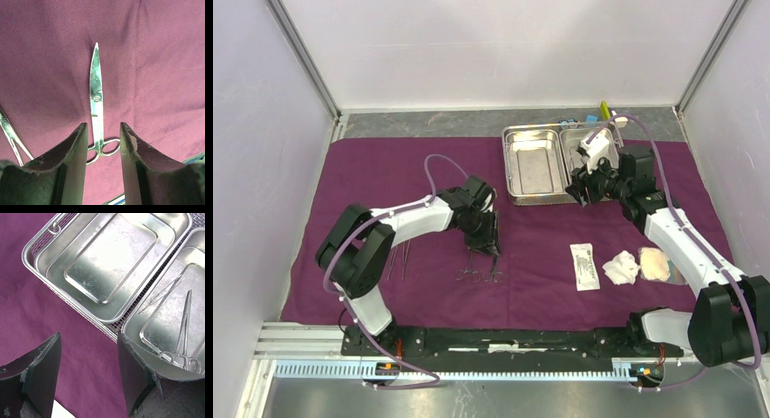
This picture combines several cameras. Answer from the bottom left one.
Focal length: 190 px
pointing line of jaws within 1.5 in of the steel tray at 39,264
No.
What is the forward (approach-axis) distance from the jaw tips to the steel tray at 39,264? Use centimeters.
16 cm.
